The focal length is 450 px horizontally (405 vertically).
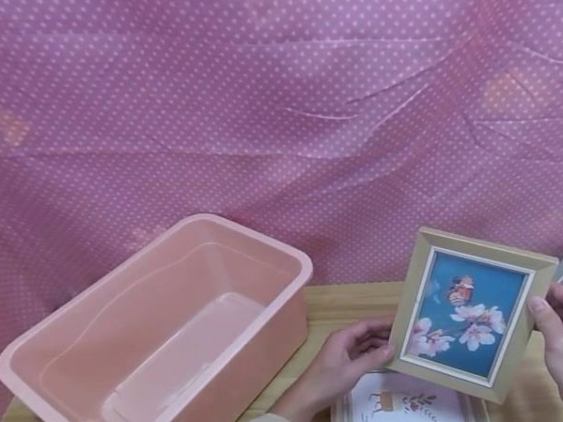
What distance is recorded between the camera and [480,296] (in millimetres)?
462

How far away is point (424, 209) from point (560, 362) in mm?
308

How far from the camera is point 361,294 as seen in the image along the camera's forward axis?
732 millimetres

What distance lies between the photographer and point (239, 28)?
46.3 cm

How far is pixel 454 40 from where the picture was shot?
0.439m

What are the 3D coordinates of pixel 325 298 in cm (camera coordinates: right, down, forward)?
(7.1, 15.8, 72.0)

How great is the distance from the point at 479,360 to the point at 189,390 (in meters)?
0.316

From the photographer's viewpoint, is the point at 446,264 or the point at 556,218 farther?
the point at 556,218

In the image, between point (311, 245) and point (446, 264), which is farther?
point (311, 245)

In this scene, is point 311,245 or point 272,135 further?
point 311,245

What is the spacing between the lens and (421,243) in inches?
18.45

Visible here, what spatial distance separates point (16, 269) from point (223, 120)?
1.421 ft

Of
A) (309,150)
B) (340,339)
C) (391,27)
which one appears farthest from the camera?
(309,150)

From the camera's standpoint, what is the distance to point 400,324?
490 millimetres

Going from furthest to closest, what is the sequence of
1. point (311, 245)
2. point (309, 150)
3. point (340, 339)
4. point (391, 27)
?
point (311, 245) → point (309, 150) → point (340, 339) → point (391, 27)

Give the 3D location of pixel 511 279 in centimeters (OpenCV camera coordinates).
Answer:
(24.1, 7.9, 44.2)

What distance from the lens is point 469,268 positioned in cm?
46.1

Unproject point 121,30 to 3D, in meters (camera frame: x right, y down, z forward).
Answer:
(-0.157, -0.198, 0.499)

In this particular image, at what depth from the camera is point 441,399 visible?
21.65 inches

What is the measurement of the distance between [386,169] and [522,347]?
28.2 cm

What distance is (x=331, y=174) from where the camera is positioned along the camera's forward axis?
22.76 inches

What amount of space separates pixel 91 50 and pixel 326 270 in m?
0.450

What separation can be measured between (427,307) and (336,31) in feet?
1.106
